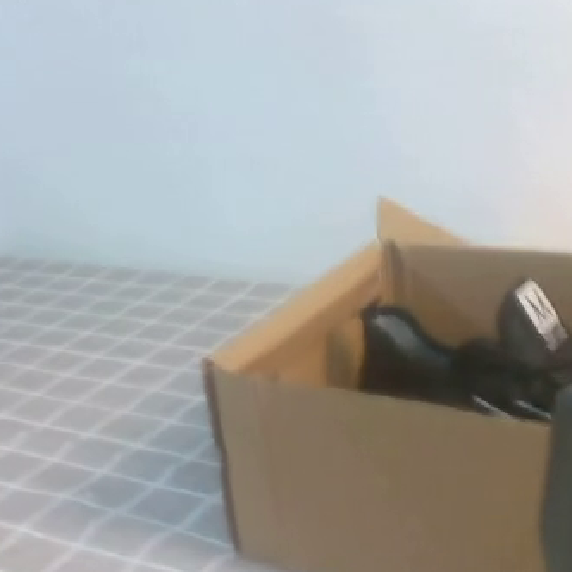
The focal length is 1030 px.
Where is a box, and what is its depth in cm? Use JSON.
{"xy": [405, 502], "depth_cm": 52.3}
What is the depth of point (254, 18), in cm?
90.2
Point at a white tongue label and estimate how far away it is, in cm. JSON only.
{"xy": [536, 305], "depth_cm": 60.6}
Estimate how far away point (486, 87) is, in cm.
82.0
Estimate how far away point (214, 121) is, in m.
0.969
